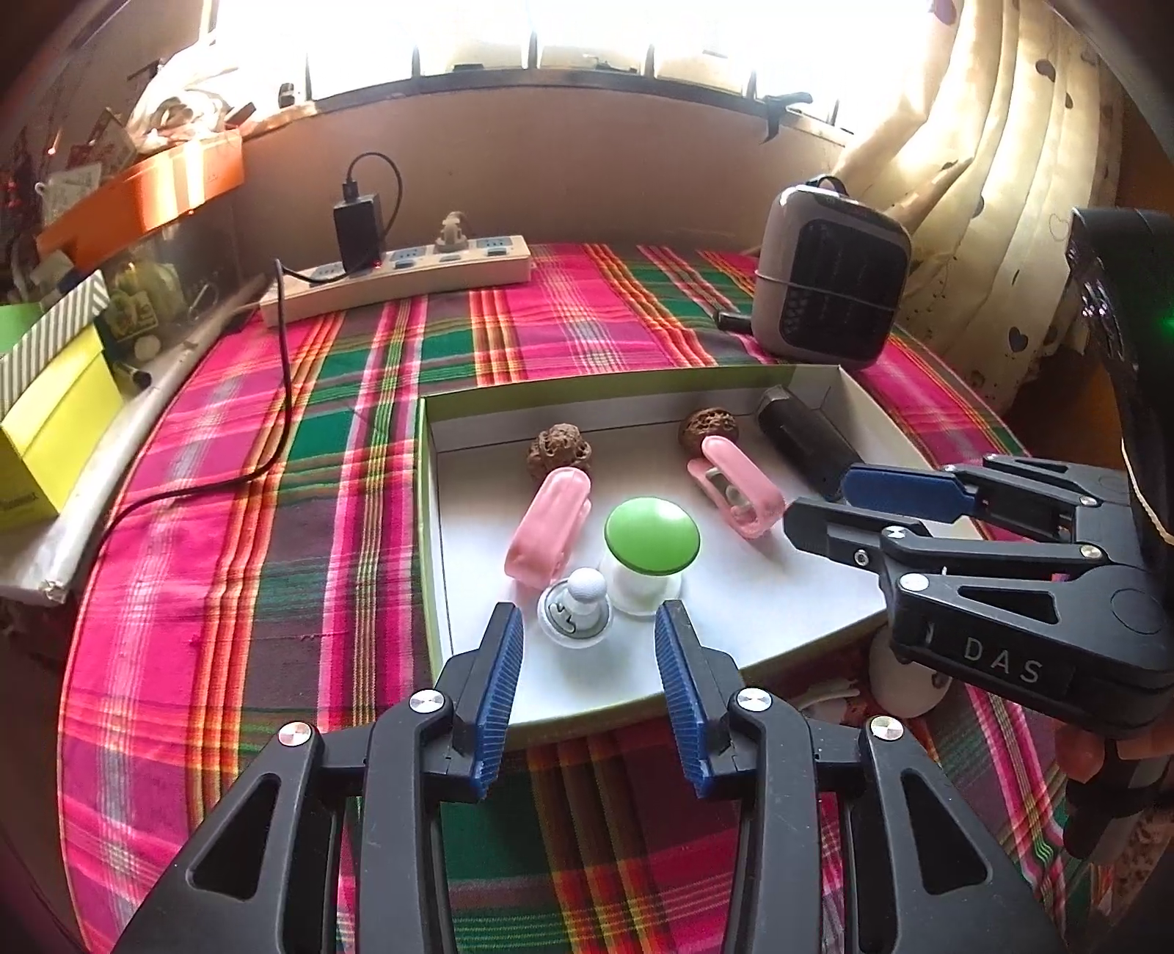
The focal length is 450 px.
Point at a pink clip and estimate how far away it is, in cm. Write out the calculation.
Pixel: (544, 538)
Edges: (524, 584), (575, 469)
Apparent span = √((575 − 524)² + (584 − 469)²) = 126 px
Actual span ≈ 4.8 cm
Depth = focal length × actual span / apparent span = 450 × 4.8 / 126 = 17.1 cm
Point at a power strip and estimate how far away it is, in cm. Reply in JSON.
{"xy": [422, 269], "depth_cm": 33.0}
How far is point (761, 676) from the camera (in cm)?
13.1
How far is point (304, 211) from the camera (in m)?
0.391
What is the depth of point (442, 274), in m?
0.337
